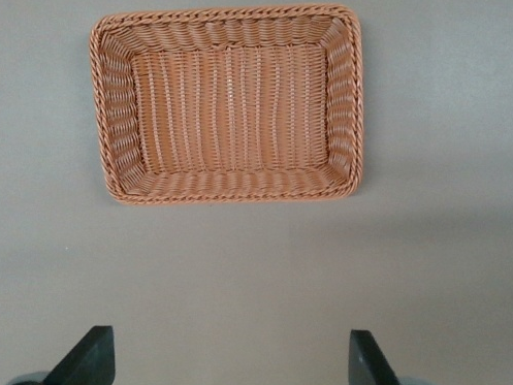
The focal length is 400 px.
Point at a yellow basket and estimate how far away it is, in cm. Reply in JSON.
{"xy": [224, 103], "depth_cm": 57.2}
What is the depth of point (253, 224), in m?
0.608
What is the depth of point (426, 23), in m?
0.549
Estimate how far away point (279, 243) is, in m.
0.613
